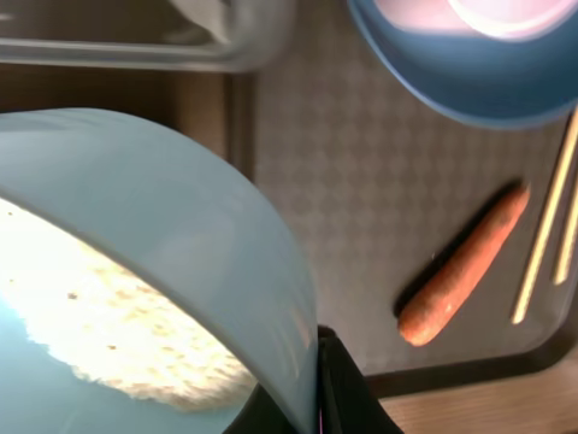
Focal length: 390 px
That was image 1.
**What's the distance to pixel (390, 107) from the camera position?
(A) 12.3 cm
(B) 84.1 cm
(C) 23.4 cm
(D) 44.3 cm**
(C) 23.4 cm

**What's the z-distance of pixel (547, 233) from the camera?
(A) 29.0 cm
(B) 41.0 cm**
(A) 29.0 cm

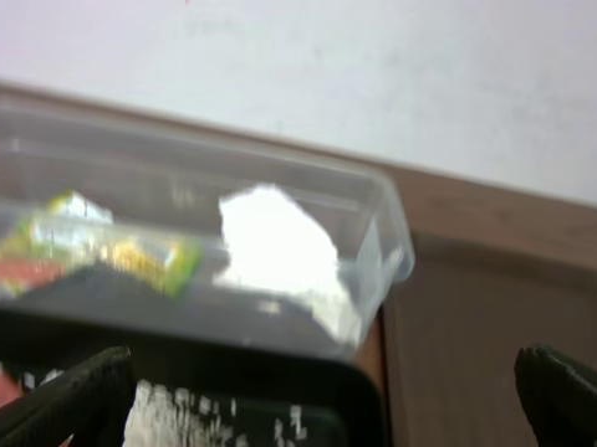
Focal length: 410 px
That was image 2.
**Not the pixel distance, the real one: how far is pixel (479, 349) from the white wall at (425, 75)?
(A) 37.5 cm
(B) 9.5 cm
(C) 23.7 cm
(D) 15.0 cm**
(A) 37.5 cm

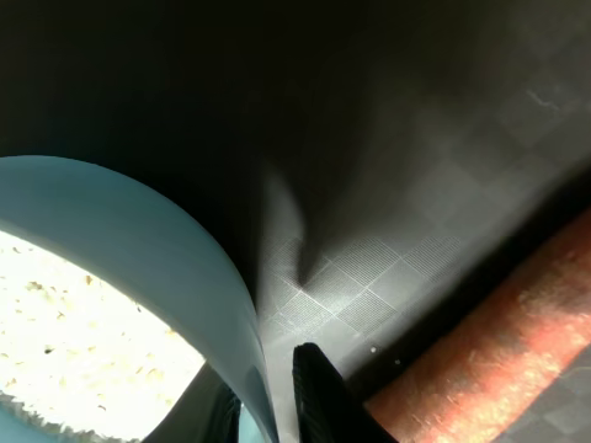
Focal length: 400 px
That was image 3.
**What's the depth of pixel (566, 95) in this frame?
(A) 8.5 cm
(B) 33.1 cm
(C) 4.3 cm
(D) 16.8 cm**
(A) 8.5 cm

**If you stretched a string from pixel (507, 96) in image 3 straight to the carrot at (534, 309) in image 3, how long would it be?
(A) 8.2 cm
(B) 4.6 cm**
(B) 4.6 cm

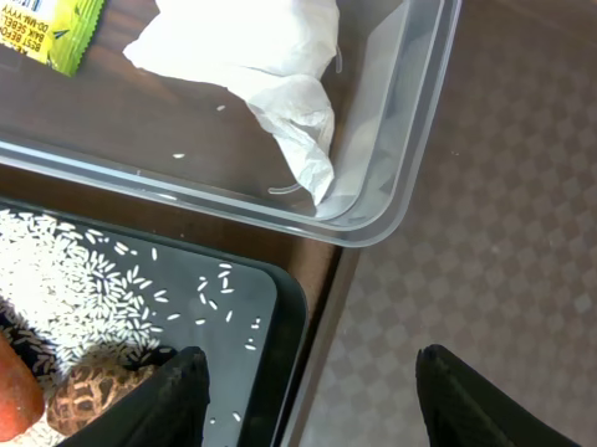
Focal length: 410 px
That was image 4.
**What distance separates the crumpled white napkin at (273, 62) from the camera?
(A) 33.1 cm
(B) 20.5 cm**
(B) 20.5 cm

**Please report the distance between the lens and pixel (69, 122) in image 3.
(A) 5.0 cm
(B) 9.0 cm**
(B) 9.0 cm

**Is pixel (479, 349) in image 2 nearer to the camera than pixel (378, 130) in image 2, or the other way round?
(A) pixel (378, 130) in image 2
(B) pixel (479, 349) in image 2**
(B) pixel (479, 349) in image 2

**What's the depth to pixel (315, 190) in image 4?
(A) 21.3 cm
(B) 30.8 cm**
(A) 21.3 cm

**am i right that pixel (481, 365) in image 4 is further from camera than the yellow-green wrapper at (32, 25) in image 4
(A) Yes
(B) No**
(A) Yes

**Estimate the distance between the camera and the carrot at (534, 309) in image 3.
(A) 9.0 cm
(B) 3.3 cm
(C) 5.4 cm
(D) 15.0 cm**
(A) 9.0 cm

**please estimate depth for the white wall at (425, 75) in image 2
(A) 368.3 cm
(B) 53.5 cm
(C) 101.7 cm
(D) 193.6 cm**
(B) 53.5 cm

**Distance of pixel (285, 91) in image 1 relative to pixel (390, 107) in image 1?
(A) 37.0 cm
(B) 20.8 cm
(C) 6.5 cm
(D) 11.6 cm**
(C) 6.5 cm

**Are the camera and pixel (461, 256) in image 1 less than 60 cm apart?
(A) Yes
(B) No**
(A) Yes

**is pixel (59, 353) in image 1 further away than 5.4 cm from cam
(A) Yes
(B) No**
(A) Yes

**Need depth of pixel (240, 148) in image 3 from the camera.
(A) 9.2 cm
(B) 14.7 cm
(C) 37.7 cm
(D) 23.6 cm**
(A) 9.2 cm

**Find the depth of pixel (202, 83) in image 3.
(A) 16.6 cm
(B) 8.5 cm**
(B) 8.5 cm

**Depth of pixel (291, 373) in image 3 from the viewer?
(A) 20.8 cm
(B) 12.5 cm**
(B) 12.5 cm

